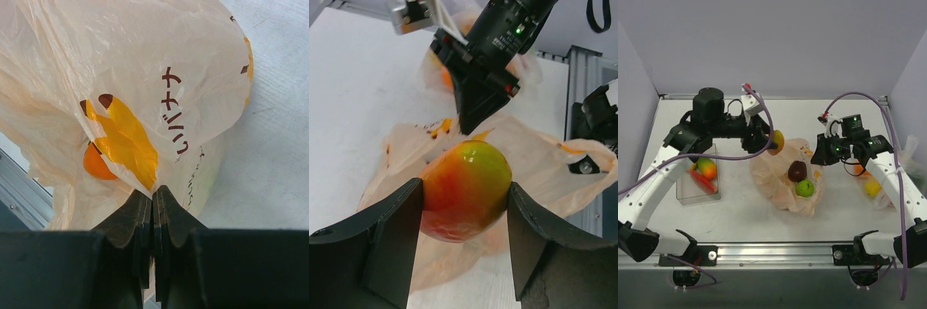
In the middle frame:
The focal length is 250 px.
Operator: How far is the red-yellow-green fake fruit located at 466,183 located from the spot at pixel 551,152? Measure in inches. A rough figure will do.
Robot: Best guess: 10 inches.
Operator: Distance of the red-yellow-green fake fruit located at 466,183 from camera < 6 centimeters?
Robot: no
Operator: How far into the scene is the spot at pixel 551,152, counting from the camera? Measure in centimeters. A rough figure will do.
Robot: Roughly 36 centimeters.
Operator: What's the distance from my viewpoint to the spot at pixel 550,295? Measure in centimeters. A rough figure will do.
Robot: The depth is 7 centimeters.
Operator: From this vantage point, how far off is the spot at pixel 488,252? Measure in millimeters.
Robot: Around 412 millimeters.
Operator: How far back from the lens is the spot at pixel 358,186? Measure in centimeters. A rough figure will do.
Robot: Approximately 51 centimeters.
